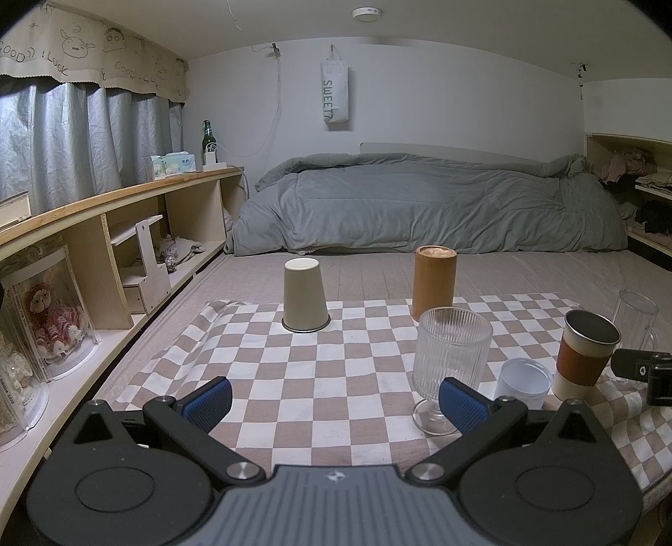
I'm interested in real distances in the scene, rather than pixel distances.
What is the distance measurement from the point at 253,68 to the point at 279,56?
139 millimetres

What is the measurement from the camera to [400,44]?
3.598 feet

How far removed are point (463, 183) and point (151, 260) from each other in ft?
3.99

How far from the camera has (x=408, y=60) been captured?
113.7 cm

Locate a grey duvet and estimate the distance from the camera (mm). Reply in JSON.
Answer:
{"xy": [420, 202], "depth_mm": 1122}

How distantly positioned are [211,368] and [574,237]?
1.46m

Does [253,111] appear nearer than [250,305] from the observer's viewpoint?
No

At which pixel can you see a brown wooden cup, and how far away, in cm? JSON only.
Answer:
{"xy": [434, 284], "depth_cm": 48.1}

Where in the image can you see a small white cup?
[523, 382]

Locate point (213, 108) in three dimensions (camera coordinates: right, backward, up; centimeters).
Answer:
(-59.3, -122.3, 95.9)

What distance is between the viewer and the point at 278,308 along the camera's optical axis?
583 mm

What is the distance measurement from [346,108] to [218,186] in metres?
0.65

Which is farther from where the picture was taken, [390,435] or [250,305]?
[250,305]

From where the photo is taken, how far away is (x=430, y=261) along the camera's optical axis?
18.50 inches

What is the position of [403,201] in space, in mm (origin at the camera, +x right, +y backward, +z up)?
(259, -1122, 394)

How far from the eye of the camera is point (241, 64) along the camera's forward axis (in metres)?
1.13

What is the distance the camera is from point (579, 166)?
1.23 metres

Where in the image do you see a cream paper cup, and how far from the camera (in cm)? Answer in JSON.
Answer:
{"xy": [305, 295], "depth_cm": 49.5}

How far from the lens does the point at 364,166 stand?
1264 mm

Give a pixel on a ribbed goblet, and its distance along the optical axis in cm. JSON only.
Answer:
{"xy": [448, 361], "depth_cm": 25.8}

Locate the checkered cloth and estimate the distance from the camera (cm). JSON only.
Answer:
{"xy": [294, 378], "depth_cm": 40.4}

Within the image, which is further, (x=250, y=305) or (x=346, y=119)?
(x=346, y=119)

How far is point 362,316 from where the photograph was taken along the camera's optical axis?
1.787 ft
